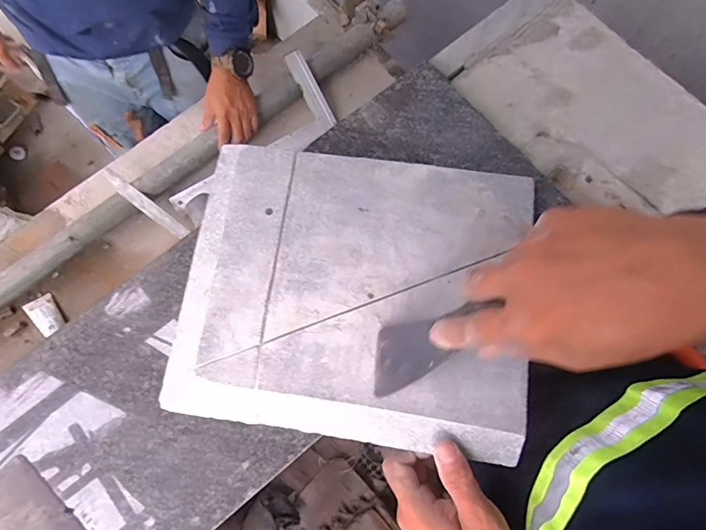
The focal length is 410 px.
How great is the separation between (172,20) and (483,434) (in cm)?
83.8

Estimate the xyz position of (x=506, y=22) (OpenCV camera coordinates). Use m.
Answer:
(0.167, -0.263, 0.450)

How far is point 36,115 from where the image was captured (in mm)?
1784

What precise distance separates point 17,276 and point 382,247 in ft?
2.37

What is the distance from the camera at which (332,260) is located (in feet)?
1.11

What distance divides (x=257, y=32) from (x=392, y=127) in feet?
5.54

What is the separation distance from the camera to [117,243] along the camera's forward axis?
2.625 feet

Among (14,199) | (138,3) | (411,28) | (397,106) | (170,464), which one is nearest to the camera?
(170,464)

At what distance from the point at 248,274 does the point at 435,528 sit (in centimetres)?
23.2

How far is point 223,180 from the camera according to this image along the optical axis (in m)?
0.37

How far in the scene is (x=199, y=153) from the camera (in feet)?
2.58

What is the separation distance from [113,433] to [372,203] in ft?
0.91

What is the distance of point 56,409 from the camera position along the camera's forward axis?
332mm

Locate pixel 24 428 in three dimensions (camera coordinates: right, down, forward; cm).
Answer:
(-25.9, 12.9, 32.8)

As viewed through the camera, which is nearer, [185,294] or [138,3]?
[185,294]

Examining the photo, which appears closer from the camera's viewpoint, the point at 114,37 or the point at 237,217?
the point at 237,217

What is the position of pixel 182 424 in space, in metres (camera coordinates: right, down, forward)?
(-0.134, 0.126, 0.326)

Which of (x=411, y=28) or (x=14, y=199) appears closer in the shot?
(x=411, y=28)

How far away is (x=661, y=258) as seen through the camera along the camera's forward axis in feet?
0.65

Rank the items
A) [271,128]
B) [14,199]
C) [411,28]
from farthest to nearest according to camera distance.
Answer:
[14,199], [411,28], [271,128]

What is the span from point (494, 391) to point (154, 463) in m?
0.27

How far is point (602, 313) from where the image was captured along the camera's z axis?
0.20m

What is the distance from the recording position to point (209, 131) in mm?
795
